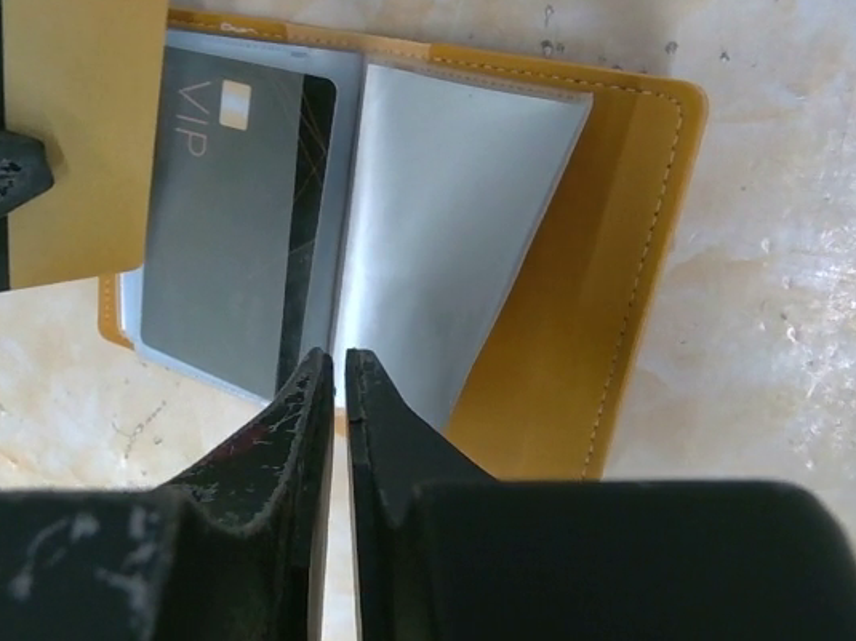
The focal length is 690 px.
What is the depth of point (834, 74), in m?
0.130
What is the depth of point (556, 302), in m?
0.161
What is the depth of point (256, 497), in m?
0.072
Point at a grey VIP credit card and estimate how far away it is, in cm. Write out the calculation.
Location: (244, 112)
Endpoints: (226, 382), (258, 64)
Span in pixels = sqrt((258 - 226)^2 + (382 - 64)^2) = 320 px
Actual span ≈ 8.5 cm
Depth = focal length * actual span / span in pixels = 690 * 8.5 / 320 = 18.3 cm
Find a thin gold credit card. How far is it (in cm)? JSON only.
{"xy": [28, 3], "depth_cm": 14.1}
